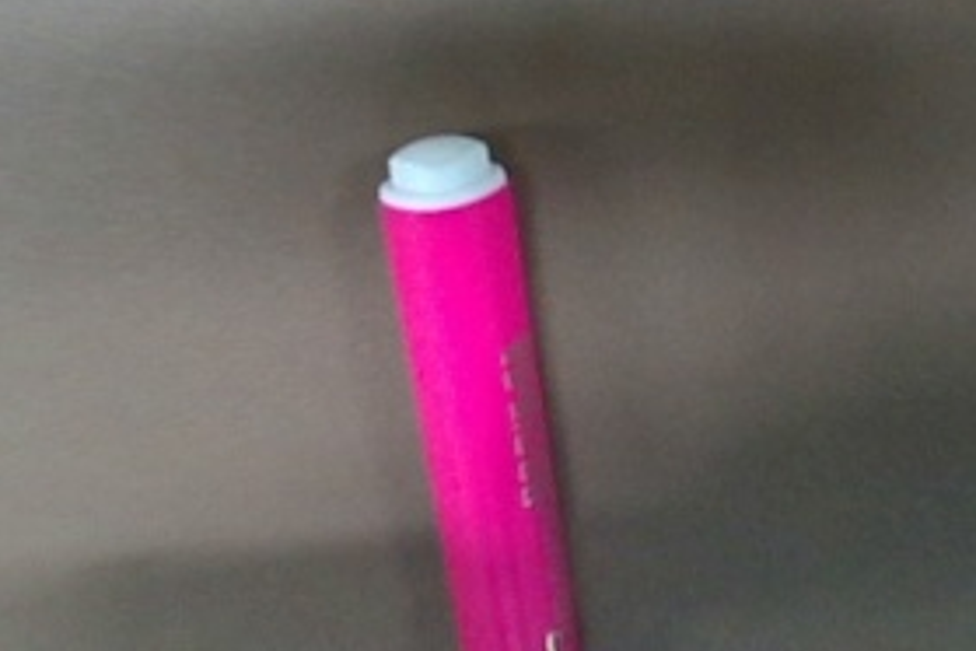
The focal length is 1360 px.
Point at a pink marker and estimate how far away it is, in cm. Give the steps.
Position in the image: (449, 208)
Opposite edges: (452, 587), (566, 570)
Size in pixels = √((566 - 452)² + (587 - 570)²) = 115 px
True size ≈ 1.4 cm
Depth = focal length · true size / size in pixels = 1360 · 1.4 / 115 = 16.6 cm
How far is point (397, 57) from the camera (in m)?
0.157
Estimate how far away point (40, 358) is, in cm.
16.7
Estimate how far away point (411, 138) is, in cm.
16.1
